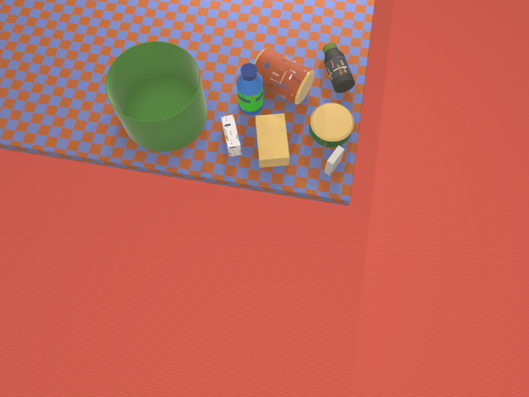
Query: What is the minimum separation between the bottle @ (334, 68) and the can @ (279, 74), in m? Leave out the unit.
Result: 0.04
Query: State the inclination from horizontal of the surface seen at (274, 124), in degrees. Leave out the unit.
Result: 0
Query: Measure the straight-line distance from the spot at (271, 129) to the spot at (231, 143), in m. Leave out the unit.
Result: 0.08
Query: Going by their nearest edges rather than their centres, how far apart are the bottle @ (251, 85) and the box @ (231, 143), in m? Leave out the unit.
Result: 0.03
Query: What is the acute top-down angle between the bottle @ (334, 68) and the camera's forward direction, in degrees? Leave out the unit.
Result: 15
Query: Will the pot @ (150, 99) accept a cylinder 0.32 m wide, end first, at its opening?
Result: Nope.
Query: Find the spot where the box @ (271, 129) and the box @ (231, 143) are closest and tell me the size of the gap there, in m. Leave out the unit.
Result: 0.03
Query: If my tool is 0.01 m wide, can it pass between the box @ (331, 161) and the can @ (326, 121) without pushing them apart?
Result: Yep.
